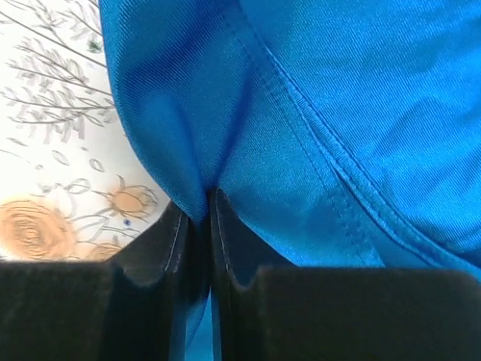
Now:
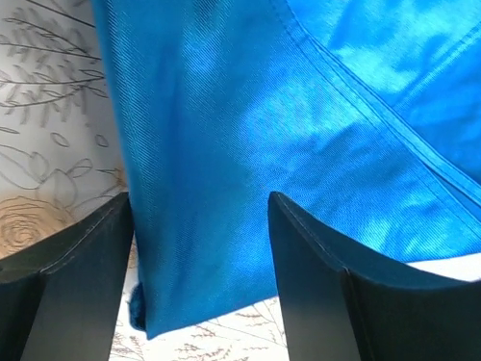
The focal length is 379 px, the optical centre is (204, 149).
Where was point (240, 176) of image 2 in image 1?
hidden
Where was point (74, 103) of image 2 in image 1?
[73, 127]
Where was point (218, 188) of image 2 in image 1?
hidden
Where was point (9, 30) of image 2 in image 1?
[18, 56]
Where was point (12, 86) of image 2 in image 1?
[21, 104]
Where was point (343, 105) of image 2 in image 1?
moved
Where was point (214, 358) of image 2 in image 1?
out of view
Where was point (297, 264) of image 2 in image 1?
on the gripper
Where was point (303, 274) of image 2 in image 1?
on the gripper
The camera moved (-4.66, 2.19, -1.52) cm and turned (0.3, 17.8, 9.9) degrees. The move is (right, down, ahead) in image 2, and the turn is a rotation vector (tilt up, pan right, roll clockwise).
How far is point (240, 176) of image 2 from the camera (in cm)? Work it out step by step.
Same point in image 1: hidden, so can't triangulate
Estimated depth ≈ 16.4 cm
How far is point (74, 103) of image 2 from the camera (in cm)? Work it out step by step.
Same point in image 1: (73, 127)
Lens distortion: small
With the camera's turn undone = (73, 127) rotated by (-0.3, -17.8, -9.9) degrees = (-82, 164)
Disparity in x = -82 - 74 = -156 px
Pixels from centre = -82 - 204 = -286 px
Depth = (focal length × move right - pixels from centre × move ahead) / disparity = (379 × (-4.66) - (-286) × (-1.52)) / (-156) = (-1766.14 - 434.72) / (-156) = -2200.86 / (-156) = 14.1 cm
